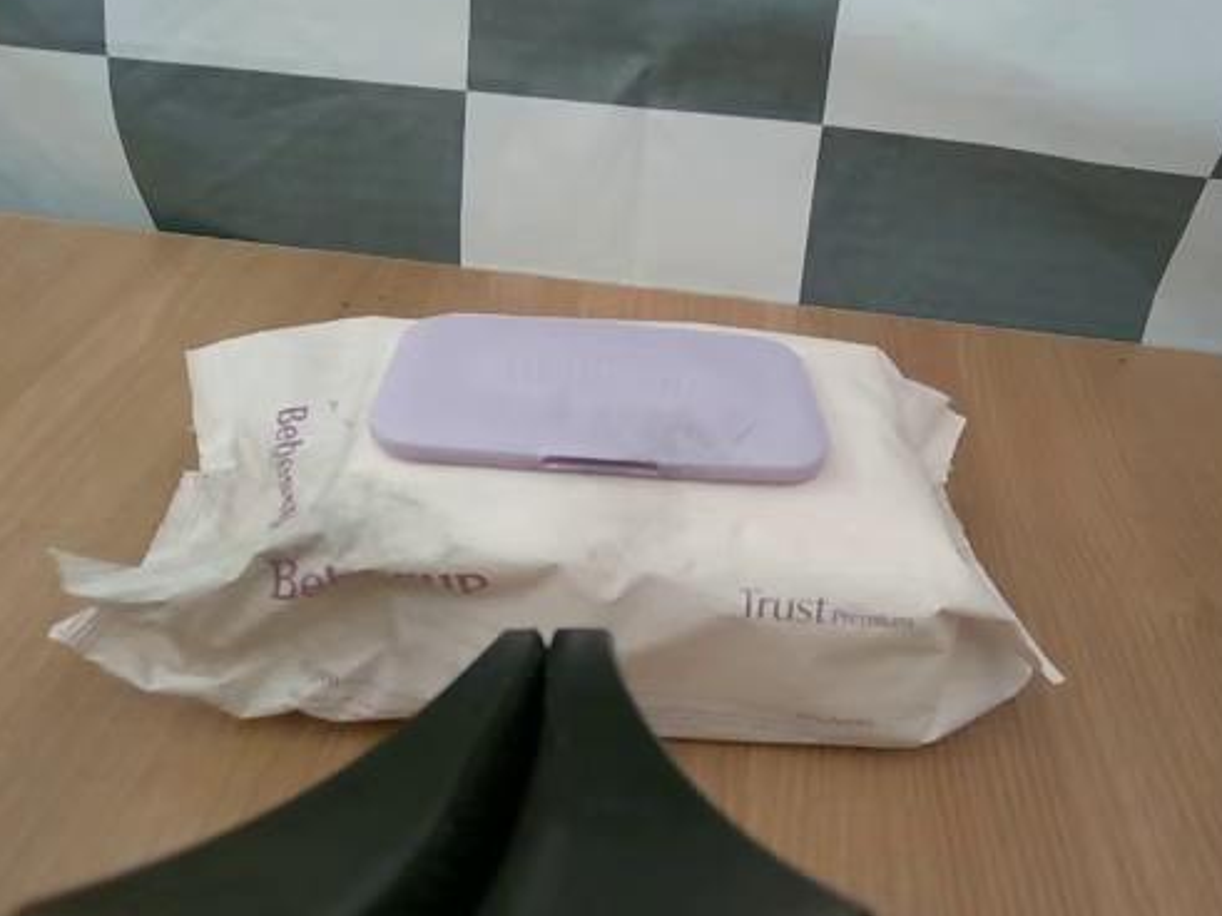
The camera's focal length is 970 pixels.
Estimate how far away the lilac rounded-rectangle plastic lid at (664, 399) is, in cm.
24.1
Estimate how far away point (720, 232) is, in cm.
43.5
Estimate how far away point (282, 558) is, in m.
0.210
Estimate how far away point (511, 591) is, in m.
0.211
